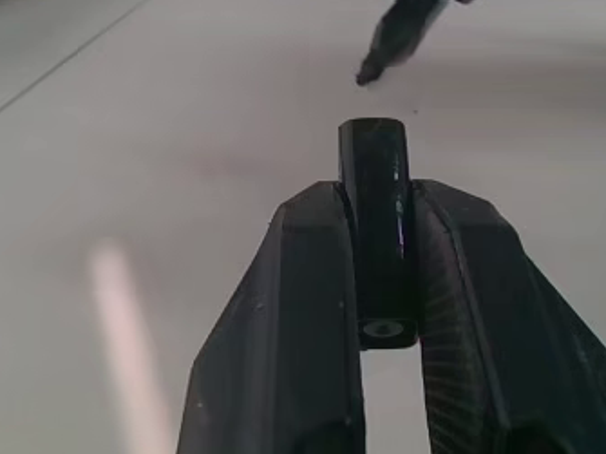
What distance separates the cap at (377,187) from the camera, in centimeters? The estimated depth of the cap at (377,187) from the camera is 9.4 cm.
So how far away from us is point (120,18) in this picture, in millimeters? The range from the camera to point (120,18) is 399 mm.
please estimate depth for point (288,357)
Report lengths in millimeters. In camera coordinates, point (288,357) has a depth of 65 mm.
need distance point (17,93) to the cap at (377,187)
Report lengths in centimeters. The distance separating point (17,93) and the cap at (377,187) is roughly 29.2 cm.
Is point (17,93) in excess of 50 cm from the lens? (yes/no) no
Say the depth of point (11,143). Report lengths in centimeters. The estimated depth of point (11,143) from the camera is 30.7 cm.
